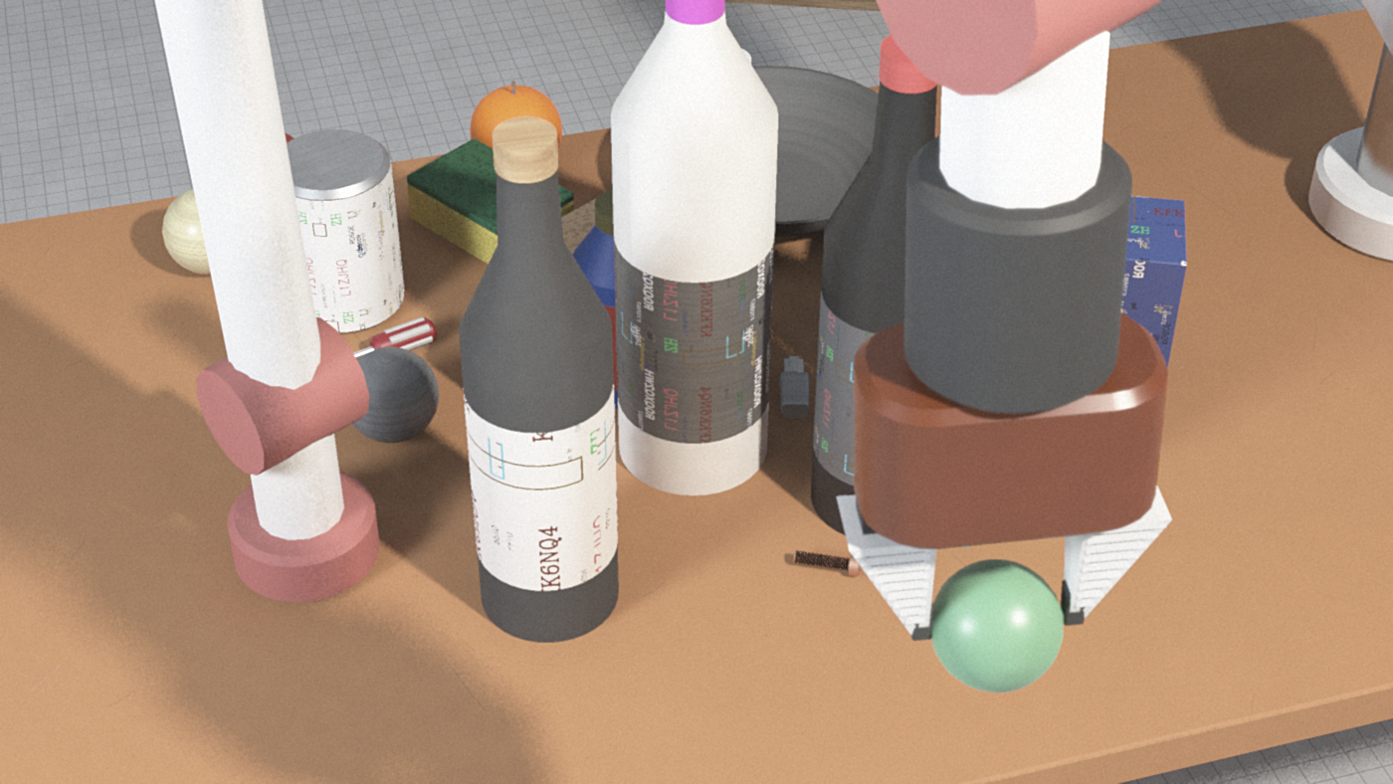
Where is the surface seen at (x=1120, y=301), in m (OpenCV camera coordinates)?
(0.131, -0.028, 0.675)

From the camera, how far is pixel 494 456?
110.3 cm

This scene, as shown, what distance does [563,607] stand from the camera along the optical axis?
1166 mm

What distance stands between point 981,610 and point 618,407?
556 millimetres

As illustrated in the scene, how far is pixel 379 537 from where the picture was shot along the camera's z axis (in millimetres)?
1243

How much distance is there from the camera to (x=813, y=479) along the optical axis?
4.110 feet

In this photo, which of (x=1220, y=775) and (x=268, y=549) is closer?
(x=268, y=549)

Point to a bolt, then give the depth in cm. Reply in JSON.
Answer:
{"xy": [828, 561], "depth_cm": 121.9}

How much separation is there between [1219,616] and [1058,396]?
56.9cm

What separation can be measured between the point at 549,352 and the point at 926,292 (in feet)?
1.371

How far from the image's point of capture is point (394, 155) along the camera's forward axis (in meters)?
2.611

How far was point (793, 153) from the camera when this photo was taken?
1.532 m

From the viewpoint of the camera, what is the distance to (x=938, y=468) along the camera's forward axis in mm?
689

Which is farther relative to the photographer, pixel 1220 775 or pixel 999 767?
pixel 1220 775

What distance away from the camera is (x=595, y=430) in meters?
1.102

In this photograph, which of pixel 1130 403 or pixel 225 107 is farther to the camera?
pixel 225 107

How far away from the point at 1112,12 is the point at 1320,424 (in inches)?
30.29

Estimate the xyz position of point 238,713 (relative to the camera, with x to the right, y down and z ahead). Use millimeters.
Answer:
(-238, 167, 1142)

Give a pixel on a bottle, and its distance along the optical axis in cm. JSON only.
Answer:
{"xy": [539, 410], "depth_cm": 107.5}
